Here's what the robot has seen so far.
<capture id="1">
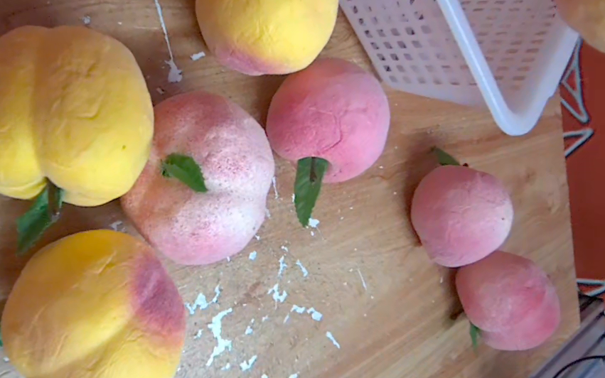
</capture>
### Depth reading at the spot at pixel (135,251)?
approx. 0.203m

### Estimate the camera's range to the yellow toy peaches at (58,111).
approx. 0.161m

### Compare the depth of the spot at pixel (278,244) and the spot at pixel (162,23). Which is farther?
the spot at pixel (278,244)

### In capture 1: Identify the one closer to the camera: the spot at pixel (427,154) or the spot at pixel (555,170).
the spot at pixel (427,154)

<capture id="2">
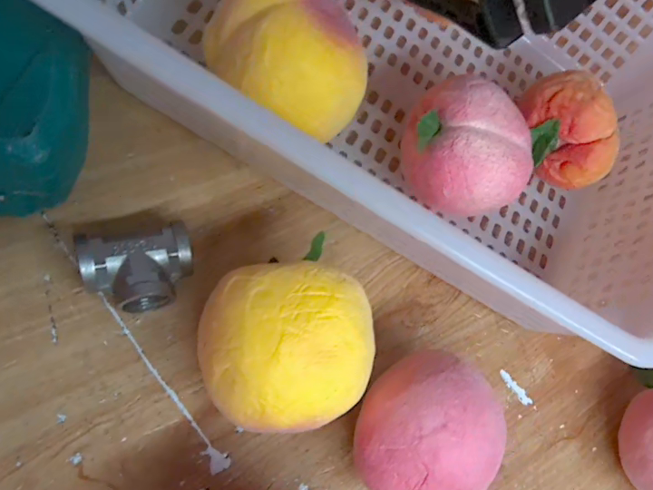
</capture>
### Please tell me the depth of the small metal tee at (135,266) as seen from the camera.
approx. 0.300m

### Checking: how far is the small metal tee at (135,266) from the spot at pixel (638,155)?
approx. 0.305m

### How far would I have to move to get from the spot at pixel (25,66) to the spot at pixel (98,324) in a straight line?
approx. 0.103m

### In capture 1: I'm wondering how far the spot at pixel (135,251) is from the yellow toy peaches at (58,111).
approx. 0.069m

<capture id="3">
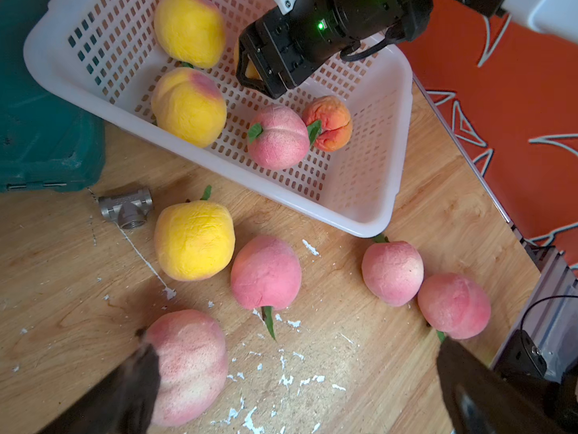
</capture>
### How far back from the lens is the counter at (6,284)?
approx. 0.236m

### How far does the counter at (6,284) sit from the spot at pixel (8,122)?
approx. 0.132m

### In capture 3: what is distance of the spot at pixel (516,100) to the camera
approx. 0.499m

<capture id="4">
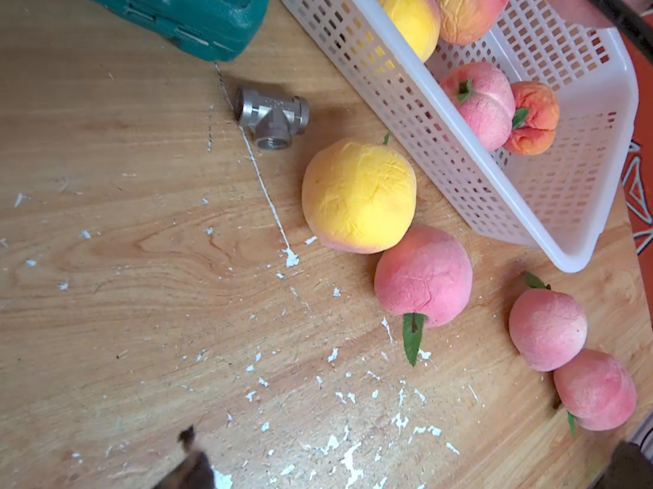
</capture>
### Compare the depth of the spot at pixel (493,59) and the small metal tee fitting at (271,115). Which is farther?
the spot at pixel (493,59)

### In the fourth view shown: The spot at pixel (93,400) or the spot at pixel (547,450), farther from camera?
the spot at pixel (547,450)

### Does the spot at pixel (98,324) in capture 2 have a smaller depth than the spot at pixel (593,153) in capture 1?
yes

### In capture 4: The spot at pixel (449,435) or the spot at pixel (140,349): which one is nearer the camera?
the spot at pixel (140,349)

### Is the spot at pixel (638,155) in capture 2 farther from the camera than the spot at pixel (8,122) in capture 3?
yes

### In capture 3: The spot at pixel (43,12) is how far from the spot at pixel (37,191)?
approx. 0.163m

